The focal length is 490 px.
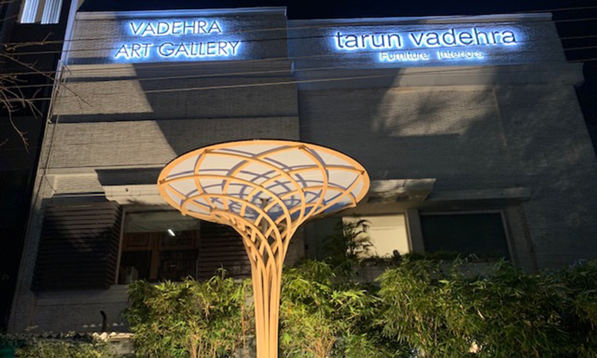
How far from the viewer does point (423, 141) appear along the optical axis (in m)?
10.9

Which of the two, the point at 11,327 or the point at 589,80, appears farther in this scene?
the point at 589,80

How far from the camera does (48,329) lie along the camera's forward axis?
8.68 m

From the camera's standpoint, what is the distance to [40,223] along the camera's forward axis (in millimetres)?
9461

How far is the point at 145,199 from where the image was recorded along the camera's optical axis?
9.15 metres

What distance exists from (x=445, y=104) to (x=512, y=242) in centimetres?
339

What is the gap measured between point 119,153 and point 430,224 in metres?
6.66

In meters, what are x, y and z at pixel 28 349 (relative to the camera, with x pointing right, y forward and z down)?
(-3.08, 5.59, 1.95)

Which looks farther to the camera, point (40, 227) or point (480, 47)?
point (480, 47)

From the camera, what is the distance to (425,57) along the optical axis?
11.5m

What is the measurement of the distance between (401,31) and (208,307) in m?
8.34

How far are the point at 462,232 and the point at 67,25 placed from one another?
32.5ft

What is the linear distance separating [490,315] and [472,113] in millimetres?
7077

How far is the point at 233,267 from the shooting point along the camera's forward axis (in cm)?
896

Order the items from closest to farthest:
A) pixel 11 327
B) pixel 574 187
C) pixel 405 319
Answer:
pixel 405 319
pixel 11 327
pixel 574 187

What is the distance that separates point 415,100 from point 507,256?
3.96 metres

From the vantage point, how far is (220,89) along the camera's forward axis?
10.8m

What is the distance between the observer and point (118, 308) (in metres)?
8.75

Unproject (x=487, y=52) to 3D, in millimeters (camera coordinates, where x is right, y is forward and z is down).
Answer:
(4495, 11648, -3013)

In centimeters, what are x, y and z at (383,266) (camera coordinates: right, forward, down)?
(156, 895, 161)

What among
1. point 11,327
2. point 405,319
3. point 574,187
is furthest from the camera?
point 574,187

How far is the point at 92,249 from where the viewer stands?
8945 millimetres

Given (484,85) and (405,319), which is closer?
(405,319)
